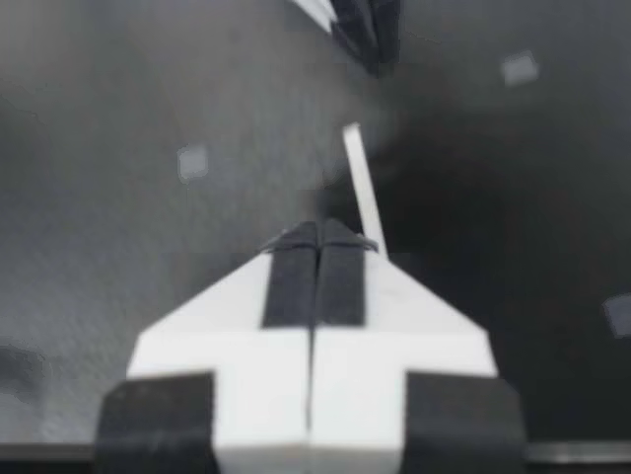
please estimate depth for the spot at pixel 48,33
I need it in mm.
551mm

Depth order question: does the stick come after the spot at pixel 93,118 going away from the camera? Yes or no?
no

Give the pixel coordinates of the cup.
not in this picture

Depth-wise, which is further back, the spot at pixel 509,204 or the spot at pixel 273,118?
the spot at pixel 273,118

